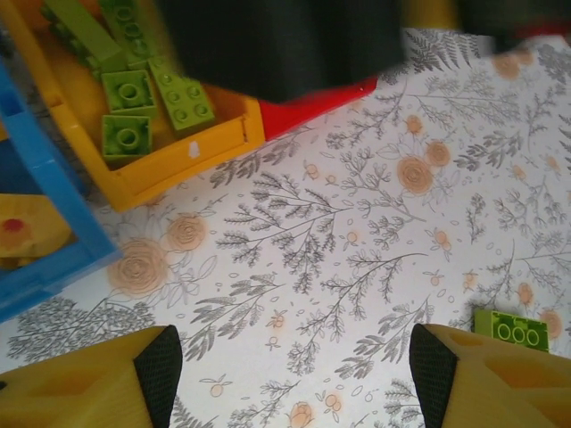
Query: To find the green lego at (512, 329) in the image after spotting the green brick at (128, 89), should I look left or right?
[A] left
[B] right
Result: B
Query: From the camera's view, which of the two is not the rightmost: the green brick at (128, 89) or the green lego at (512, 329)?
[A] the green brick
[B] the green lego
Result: A
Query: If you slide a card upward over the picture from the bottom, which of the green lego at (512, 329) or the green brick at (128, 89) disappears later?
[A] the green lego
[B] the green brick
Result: B
